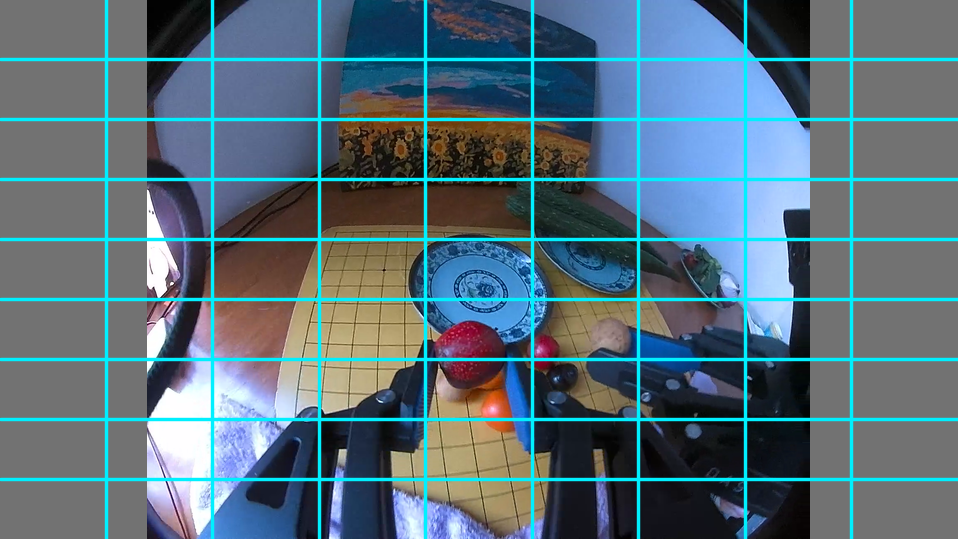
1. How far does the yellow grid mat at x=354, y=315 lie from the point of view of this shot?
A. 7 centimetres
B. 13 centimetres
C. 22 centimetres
C
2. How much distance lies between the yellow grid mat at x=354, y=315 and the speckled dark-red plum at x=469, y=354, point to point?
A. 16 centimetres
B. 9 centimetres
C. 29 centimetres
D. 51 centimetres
A
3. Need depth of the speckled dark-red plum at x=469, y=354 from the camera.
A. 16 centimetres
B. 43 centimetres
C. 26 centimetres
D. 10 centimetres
D
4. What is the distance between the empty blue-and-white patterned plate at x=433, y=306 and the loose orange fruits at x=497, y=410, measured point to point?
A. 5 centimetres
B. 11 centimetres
B
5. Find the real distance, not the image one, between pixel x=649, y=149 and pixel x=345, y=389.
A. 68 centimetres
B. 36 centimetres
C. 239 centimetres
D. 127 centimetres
A
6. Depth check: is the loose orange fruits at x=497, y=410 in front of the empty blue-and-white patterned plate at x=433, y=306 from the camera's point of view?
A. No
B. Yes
B
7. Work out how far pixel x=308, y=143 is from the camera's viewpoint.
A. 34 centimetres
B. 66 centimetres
A
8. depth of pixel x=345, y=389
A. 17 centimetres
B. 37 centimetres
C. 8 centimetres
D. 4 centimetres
A
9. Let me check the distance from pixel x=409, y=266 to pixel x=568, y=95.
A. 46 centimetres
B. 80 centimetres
A
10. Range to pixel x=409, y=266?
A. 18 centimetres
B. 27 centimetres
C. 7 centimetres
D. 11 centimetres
B
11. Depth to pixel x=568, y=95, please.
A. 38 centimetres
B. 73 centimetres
A
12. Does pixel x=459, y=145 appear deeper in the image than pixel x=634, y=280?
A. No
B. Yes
B
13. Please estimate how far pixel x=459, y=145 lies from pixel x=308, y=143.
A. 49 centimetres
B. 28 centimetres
B
